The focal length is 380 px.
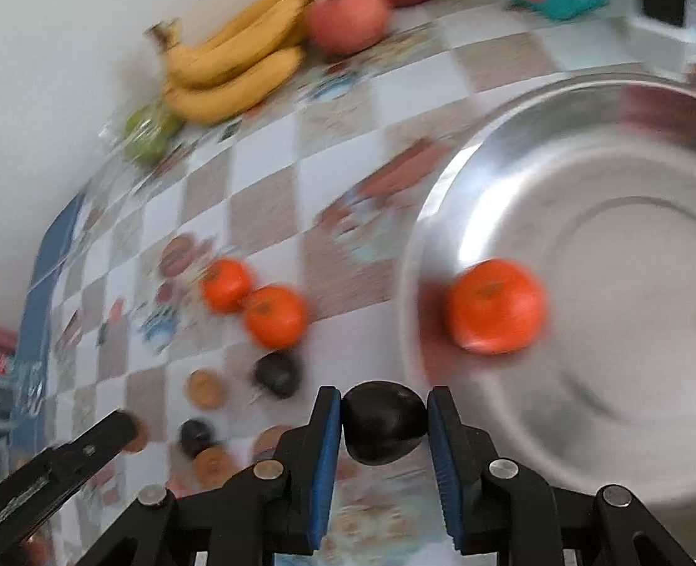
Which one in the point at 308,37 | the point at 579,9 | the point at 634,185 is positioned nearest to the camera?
the point at 634,185

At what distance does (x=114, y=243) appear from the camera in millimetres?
383

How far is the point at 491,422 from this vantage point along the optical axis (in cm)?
14.6

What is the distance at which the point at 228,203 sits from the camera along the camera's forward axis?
29.4 centimetres

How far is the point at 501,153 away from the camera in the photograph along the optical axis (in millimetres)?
173

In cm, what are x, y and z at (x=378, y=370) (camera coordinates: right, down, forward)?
(1.5, 4.4, 18.7)

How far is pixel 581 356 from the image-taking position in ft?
0.47

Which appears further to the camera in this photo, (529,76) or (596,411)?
(529,76)

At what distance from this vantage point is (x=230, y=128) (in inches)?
13.43

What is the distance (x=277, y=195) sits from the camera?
267 mm

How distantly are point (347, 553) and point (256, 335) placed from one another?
0.12 m

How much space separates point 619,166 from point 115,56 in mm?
573

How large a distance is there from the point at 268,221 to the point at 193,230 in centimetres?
8.8

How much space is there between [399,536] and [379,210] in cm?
17.6

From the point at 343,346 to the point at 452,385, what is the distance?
6.9 centimetres

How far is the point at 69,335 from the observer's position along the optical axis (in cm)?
38.6

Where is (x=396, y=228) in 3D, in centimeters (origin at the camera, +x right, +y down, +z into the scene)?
(2.7, -3.0, 21.1)

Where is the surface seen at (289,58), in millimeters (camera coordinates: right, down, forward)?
(-57, -204, 304)

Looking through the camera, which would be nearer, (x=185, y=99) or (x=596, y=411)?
(x=596, y=411)

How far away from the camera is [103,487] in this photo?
0.27 metres

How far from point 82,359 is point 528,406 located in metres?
0.43

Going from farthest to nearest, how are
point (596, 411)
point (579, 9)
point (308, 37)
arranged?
point (308, 37) > point (579, 9) > point (596, 411)

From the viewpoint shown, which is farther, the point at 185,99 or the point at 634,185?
the point at 185,99
